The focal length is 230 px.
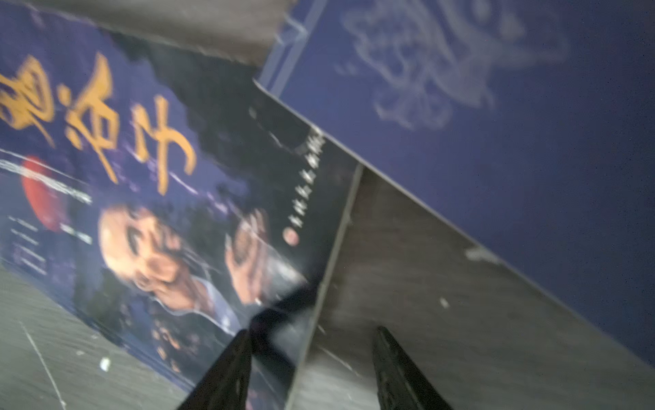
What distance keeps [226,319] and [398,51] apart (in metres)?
0.110

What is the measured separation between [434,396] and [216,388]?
61 mm

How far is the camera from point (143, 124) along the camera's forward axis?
0.098 metres

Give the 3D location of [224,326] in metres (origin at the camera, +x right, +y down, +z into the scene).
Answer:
(-0.039, 0.049, 0.101)

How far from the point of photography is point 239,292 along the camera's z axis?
0.314 feet

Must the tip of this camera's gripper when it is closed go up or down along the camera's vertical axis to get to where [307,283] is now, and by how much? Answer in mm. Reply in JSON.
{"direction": "up", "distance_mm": 24}

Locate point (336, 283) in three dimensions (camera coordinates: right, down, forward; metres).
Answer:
(0.010, 0.030, 0.097)

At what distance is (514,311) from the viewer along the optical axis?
80 millimetres

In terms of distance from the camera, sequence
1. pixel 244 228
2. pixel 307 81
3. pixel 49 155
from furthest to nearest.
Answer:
pixel 49 155 → pixel 244 228 → pixel 307 81

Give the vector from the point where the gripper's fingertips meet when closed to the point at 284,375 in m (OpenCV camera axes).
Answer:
(-0.010, 0.013, -0.001)

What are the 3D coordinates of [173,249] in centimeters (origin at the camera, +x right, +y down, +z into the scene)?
(-6.3, 1.8, 10.4)

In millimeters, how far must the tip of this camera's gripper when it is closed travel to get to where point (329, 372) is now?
21

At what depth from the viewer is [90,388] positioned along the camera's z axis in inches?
6.41

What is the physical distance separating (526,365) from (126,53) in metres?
0.187

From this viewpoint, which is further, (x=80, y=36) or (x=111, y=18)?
(x=111, y=18)

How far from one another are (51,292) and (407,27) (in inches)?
8.70

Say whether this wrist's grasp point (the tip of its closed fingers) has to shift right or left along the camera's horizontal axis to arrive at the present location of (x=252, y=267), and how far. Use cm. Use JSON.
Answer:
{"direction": "left", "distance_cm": 2.3}

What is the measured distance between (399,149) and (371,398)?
9.7cm

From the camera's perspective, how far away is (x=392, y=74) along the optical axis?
2.37 inches

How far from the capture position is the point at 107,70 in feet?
0.318

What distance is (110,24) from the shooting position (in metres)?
0.122

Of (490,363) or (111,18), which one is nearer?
(490,363)

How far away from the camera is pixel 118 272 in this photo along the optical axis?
118 millimetres

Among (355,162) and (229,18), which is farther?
(229,18)

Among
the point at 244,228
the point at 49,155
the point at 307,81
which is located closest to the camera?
the point at 307,81

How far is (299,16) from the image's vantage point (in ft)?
0.221

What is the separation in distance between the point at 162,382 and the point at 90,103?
14.7 cm
